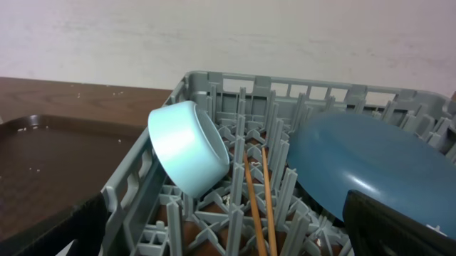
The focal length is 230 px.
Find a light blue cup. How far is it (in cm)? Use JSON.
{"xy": [187, 142], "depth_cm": 23.1}
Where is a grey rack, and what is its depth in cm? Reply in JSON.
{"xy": [252, 107], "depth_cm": 48.1}
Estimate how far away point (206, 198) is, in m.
0.286
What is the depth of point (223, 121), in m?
0.461
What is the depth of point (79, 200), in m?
0.291
